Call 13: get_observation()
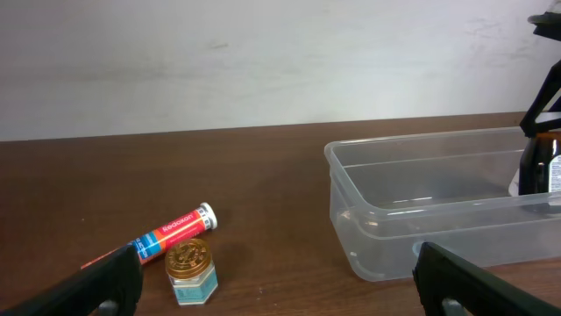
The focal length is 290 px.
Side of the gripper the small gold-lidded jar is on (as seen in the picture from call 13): left
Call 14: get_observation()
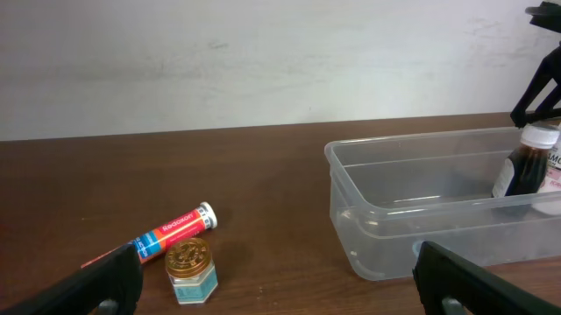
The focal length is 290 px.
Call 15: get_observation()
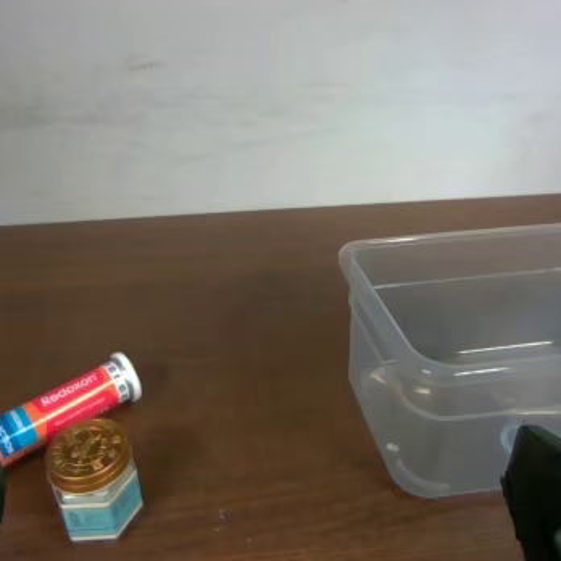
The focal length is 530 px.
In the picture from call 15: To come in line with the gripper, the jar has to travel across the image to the right.
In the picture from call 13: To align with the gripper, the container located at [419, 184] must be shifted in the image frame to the left.
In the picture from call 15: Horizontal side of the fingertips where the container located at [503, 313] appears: right
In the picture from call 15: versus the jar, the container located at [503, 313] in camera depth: farther
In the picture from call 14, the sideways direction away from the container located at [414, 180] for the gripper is left.
